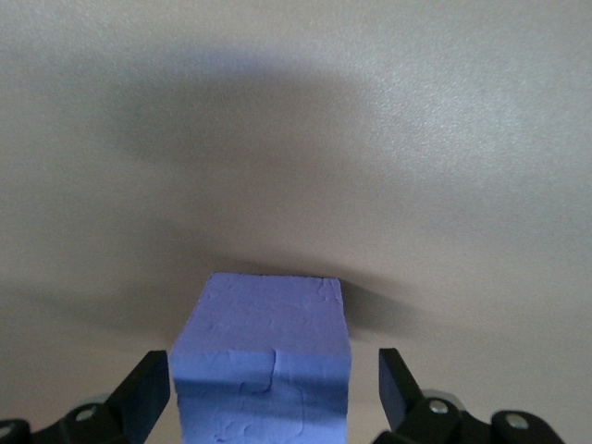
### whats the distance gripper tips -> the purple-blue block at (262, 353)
Distance is 48mm.

